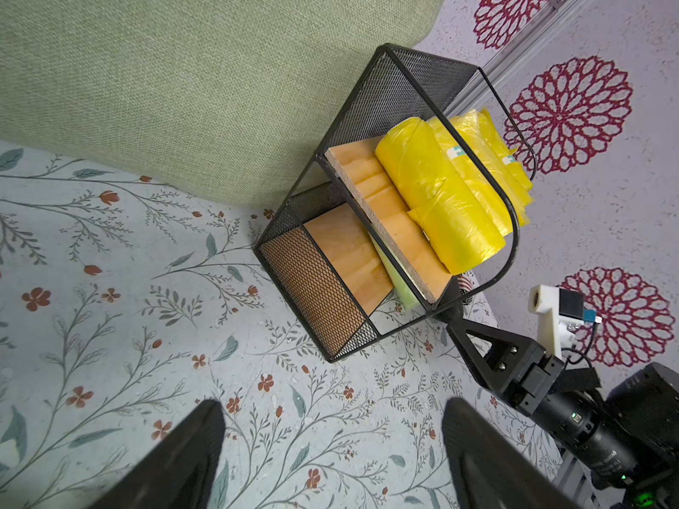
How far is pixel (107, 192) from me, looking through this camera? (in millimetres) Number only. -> 280
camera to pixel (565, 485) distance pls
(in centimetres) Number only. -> 50.6
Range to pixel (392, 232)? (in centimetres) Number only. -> 23.6
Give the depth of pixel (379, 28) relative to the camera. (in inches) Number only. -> 9.2
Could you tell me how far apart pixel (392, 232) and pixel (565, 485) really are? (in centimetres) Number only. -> 60.1
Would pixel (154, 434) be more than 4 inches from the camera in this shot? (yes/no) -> yes
